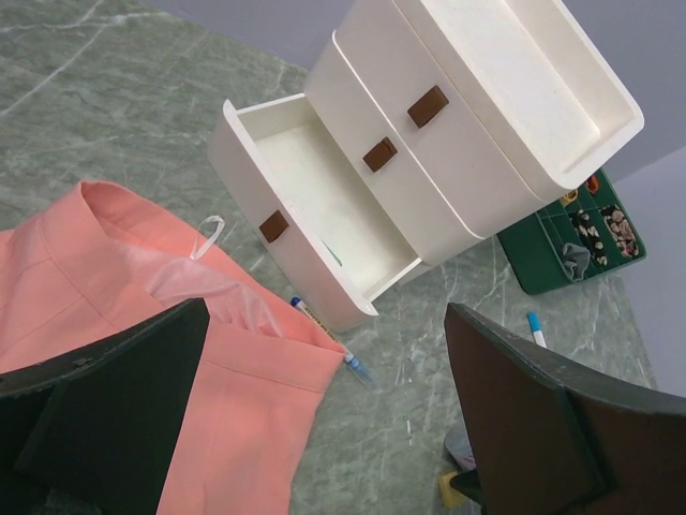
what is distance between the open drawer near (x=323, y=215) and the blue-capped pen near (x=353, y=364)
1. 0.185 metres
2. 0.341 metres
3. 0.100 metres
1. 0.185 metres
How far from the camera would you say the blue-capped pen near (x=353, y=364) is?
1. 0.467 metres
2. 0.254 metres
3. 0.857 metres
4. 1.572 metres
1. 0.467 metres
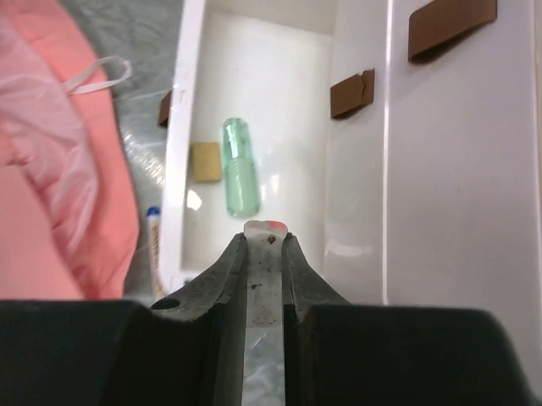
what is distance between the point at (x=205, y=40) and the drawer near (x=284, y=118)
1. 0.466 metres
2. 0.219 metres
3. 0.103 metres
3. 0.103 metres
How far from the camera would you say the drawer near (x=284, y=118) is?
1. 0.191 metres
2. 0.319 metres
2. 0.319 metres
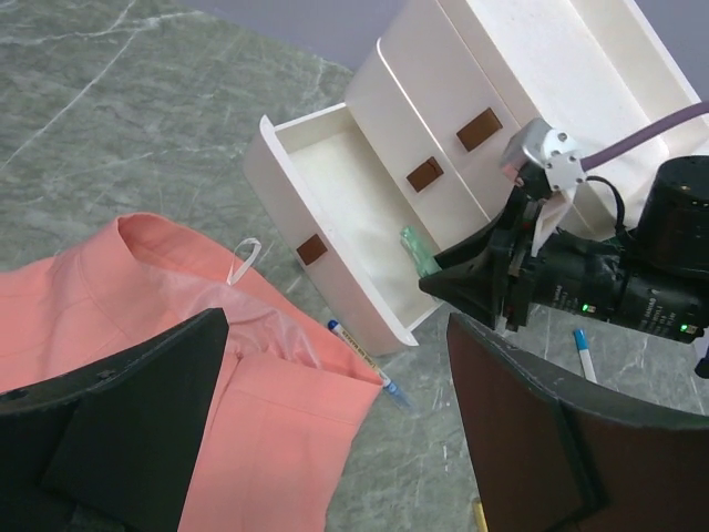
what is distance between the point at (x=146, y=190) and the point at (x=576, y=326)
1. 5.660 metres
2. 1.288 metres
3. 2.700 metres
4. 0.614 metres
4. 0.614 metres
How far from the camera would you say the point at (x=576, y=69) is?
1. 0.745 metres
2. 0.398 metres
2. 0.398 metres
